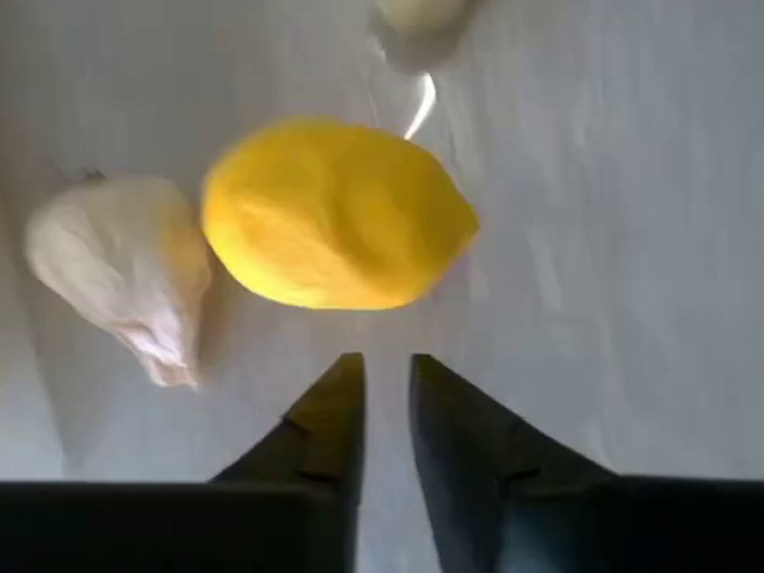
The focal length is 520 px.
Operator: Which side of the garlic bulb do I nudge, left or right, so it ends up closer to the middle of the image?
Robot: Left.
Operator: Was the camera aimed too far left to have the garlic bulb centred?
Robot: No.
